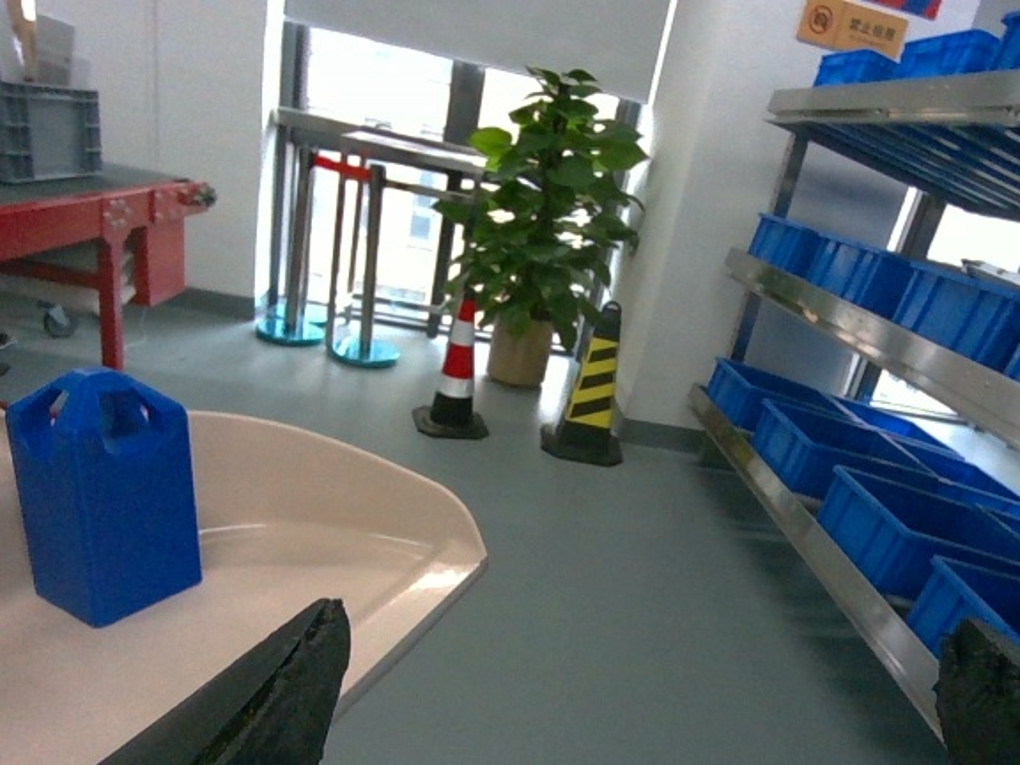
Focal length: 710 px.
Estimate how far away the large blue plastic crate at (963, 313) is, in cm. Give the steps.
True size: about 15.2 cm
Opposite edges: (950, 347), (977, 280)
Size in pixels = sqrt((977 - 950)^2 + (347 - 280)^2) = 72 px
Distance = focal length * true size / size in pixels = 710 * 15.2 / 72 = 149.9 cm
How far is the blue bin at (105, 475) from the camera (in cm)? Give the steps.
True size: about 9.6 cm
Opposite edges: (89, 370), (127, 614)
Size in pixels = sqrt((127 - 89)^2 + (614 - 370)^2) = 247 px
Distance = focal length * true size / size in pixels = 710 * 9.6 / 247 = 27.6 cm
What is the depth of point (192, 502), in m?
0.292
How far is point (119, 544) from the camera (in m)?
0.270
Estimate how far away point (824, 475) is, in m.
2.072
